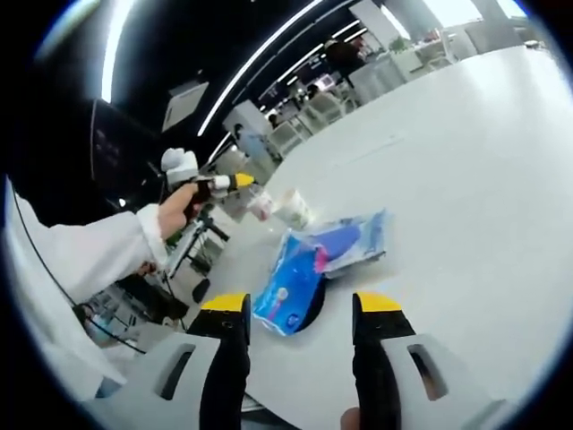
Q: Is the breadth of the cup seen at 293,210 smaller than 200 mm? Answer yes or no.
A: Yes.
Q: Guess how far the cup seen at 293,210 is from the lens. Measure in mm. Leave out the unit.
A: 388
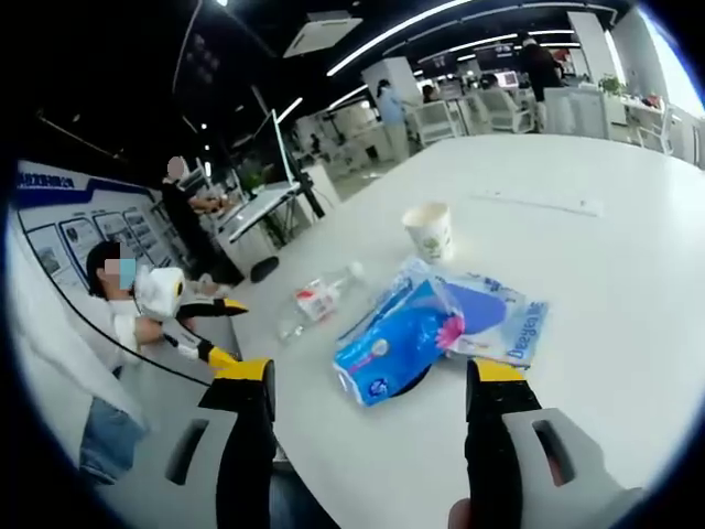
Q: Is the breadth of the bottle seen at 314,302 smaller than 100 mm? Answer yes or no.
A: Yes.
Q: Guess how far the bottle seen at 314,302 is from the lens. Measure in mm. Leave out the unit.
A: 347
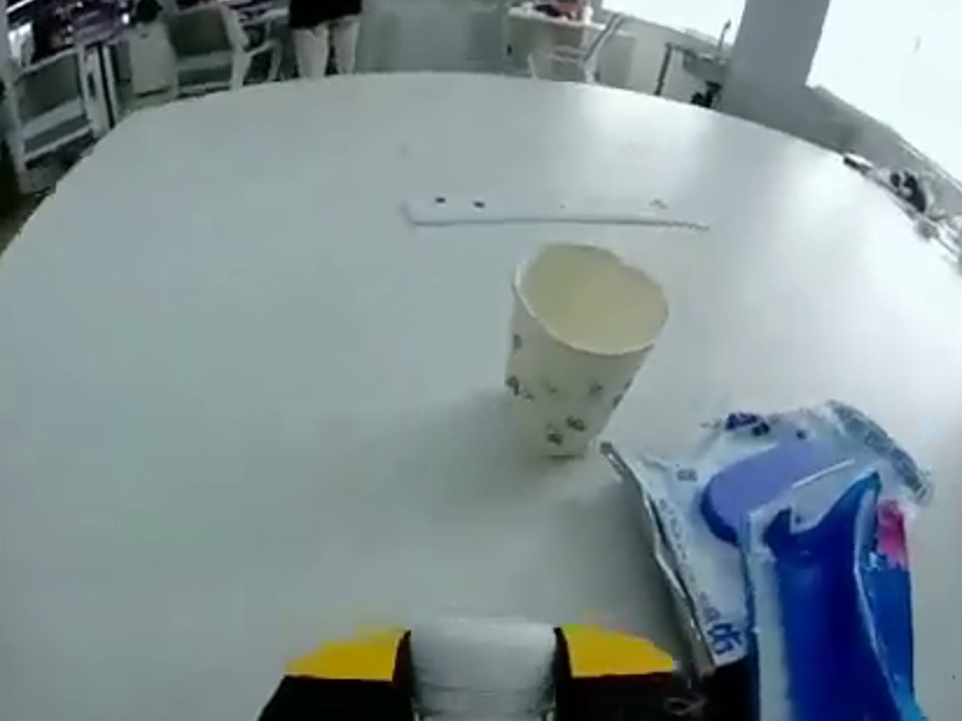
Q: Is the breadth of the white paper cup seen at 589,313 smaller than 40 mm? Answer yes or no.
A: No.
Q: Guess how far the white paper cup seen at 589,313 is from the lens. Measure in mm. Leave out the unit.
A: 223
